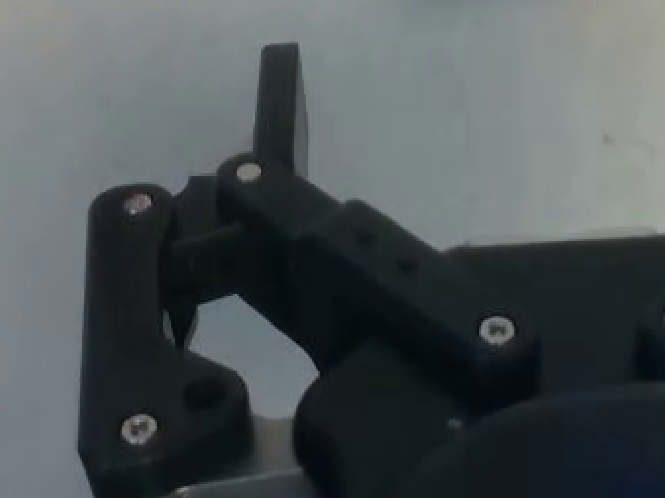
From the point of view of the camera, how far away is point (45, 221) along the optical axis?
0.404 m

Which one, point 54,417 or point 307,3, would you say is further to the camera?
point 54,417

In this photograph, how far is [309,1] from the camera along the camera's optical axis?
35.8 centimetres

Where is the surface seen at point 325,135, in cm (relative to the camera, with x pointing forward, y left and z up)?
(38.5, 0.2, 3.5)

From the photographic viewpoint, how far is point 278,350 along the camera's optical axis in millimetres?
438

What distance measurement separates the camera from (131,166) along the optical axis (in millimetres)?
392

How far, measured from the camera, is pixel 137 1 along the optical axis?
35.7 cm

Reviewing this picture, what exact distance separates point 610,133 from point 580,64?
0.028 m

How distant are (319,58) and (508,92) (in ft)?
0.194

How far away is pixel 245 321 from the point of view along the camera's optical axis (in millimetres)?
431

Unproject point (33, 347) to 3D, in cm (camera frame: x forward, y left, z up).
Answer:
(43.7, 10.4, -3.4)

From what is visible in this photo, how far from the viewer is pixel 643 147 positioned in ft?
1.278

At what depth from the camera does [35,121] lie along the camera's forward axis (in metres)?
0.382

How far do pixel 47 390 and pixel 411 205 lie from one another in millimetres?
151

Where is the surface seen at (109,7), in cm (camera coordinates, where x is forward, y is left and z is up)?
(35.9, 6.4, 7.0)

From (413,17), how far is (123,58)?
86mm

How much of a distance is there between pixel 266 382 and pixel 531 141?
0.134 m

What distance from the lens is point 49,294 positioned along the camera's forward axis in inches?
16.64

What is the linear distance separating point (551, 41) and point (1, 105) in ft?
0.546
